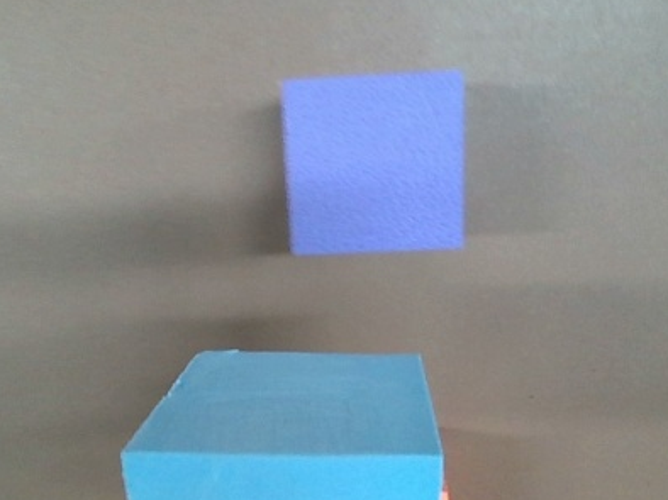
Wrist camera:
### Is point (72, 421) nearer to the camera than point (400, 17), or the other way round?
point (400, 17)

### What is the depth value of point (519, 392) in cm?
29.9

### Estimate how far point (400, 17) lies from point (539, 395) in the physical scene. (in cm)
17.6

